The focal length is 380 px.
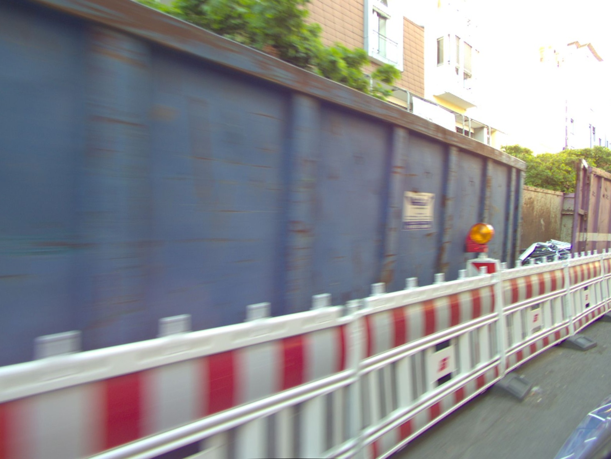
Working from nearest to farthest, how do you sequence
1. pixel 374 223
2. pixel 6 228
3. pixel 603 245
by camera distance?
pixel 6 228
pixel 374 223
pixel 603 245

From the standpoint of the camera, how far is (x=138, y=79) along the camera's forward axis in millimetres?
1256

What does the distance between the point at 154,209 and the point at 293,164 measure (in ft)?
2.41

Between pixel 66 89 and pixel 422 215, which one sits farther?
pixel 422 215

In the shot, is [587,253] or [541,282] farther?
[587,253]

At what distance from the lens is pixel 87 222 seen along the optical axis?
4.33 feet

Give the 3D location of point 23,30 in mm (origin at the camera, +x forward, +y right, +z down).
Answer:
(1185, -904, -612)

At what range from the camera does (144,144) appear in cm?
150

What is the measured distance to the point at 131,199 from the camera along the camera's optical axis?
1.44m

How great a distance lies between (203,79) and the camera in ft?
4.78

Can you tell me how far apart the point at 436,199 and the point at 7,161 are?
3051 millimetres

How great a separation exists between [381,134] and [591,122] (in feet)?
152

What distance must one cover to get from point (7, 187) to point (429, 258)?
9.94ft

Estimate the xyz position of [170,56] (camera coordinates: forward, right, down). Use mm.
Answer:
(1312, -475, -583)

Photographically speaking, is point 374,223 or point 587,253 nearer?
point 374,223

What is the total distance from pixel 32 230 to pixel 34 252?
0.07 metres

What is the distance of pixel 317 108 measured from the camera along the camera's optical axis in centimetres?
188

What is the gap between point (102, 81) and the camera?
4.12 feet

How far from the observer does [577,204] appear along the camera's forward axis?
6.23 m

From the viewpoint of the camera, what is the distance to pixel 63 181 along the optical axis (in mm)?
1256

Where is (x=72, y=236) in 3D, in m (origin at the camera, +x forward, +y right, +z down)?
(1.32, -0.82, 0.02)

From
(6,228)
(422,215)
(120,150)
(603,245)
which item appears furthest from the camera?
(603,245)

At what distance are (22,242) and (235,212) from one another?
0.79 metres
